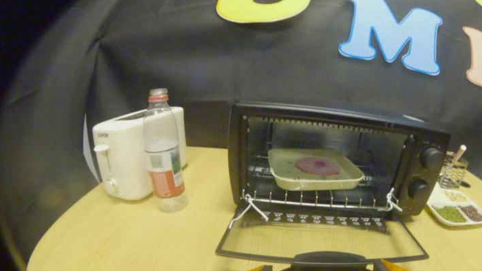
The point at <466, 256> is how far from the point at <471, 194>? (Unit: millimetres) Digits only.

328

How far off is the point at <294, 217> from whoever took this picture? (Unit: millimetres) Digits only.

345

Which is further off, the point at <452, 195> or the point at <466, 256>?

point at <452, 195>

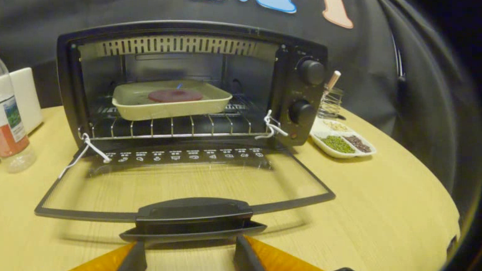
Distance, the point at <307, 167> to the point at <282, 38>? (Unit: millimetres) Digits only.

222

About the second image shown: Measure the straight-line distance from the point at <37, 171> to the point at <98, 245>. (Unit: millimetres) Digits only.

208

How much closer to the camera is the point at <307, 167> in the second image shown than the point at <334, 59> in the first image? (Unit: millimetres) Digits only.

259

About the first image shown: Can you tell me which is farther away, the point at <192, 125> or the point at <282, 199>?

point at <192, 125>

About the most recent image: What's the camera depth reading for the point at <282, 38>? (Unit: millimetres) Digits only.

225

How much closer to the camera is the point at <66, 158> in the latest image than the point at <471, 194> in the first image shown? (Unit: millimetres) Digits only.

90

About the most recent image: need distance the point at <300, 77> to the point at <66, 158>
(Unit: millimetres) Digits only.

393

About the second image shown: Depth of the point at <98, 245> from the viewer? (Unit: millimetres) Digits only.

126

